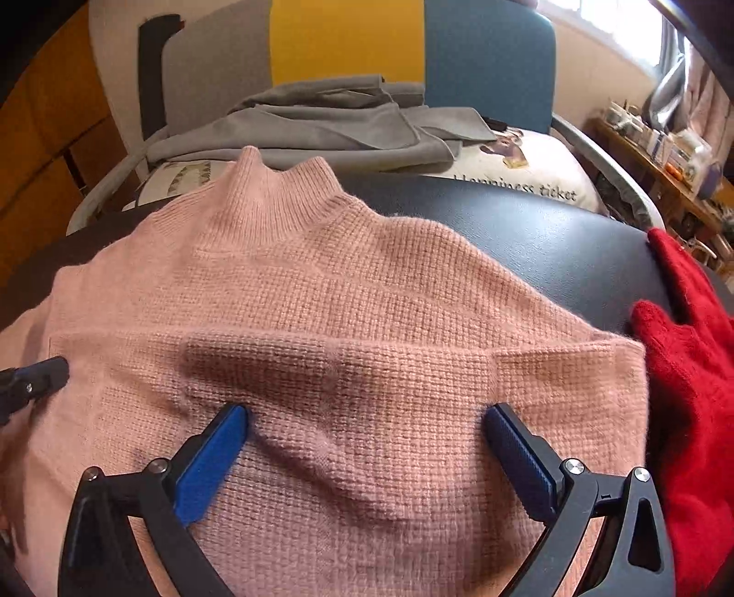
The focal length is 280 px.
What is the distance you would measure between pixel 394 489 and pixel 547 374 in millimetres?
84

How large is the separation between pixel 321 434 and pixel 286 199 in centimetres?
16.3

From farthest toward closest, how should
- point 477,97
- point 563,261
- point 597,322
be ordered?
point 477,97 > point 563,261 > point 597,322

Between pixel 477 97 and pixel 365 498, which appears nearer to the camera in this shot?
pixel 365 498

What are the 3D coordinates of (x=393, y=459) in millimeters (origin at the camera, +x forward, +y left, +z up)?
(94, -10, -51)

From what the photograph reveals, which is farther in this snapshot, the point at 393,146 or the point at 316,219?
the point at 393,146

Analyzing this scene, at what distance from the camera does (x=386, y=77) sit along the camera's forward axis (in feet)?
1.597

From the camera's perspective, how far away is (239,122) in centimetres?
44.4

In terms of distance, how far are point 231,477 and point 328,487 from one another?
0.127 ft

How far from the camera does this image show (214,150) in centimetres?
44.7

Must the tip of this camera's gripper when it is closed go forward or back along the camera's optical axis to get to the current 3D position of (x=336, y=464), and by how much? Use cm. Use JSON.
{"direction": "back", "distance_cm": 3.9}

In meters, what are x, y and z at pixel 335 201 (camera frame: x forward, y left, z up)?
(0.175, 0.021, 0.079)

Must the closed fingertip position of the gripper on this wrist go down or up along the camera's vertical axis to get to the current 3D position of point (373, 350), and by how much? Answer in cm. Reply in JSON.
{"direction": "up", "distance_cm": 2.4}

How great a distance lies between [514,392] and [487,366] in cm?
1.7

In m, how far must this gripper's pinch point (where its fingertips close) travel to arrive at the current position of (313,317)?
0.047

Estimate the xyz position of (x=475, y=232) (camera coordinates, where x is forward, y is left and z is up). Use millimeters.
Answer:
(190, -80, 64)

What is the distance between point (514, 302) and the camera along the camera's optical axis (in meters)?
0.137

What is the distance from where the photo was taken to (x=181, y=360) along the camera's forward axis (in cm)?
11.1

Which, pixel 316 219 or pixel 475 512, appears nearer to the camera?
pixel 475 512

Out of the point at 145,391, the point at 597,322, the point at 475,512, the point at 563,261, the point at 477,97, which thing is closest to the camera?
the point at 475,512

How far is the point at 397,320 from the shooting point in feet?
0.430

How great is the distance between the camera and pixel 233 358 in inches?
4.31

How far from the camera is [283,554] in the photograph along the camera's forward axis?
2.83 inches

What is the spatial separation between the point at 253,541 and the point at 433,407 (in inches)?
3.49

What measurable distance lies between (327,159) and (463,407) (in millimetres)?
460

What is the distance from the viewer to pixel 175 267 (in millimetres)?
155

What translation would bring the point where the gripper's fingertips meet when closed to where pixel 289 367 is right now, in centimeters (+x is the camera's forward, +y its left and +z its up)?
(-2.1, 3.2, 1.8)
